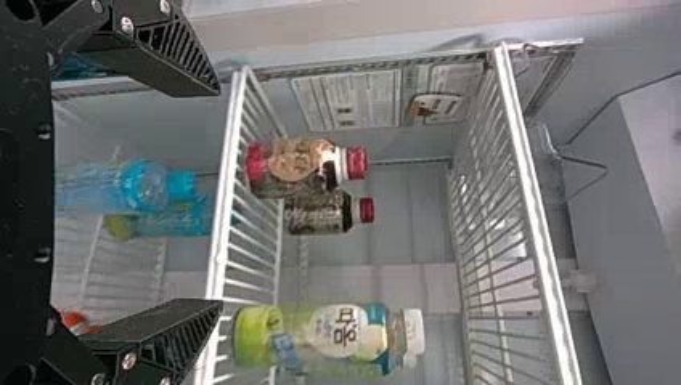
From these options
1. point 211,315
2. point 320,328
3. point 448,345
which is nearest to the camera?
point 211,315

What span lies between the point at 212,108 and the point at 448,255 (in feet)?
1.51

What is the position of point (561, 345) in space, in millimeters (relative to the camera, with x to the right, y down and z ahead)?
(158, 114, 254)

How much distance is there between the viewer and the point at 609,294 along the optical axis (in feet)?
1.67

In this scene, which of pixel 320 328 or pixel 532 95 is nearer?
pixel 320 328

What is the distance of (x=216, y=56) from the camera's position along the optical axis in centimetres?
40.3

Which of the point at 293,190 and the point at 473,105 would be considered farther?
the point at 473,105

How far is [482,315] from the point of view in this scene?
1.663 ft

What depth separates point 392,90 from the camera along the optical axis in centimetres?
46.0

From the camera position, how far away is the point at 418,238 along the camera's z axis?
0.64 metres

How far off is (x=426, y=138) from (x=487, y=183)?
0.580ft

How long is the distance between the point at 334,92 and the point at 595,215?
0.44 m

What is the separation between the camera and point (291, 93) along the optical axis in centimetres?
46.7

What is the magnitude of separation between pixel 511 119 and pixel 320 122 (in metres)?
0.29

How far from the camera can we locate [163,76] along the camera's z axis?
0.455ft

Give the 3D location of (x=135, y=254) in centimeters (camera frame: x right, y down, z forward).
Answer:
(-36.7, 11.1, 60.4)

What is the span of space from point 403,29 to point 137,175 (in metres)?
0.33

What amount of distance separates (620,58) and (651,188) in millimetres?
164

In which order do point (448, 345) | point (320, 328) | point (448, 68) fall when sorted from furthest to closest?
1. point (448, 345)
2. point (448, 68)
3. point (320, 328)

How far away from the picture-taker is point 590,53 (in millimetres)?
400

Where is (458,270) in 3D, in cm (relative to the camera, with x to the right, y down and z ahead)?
(19.4, 13.7, 60.0)

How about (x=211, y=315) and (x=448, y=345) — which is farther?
(x=448, y=345)

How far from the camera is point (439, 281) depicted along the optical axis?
601 millimetres
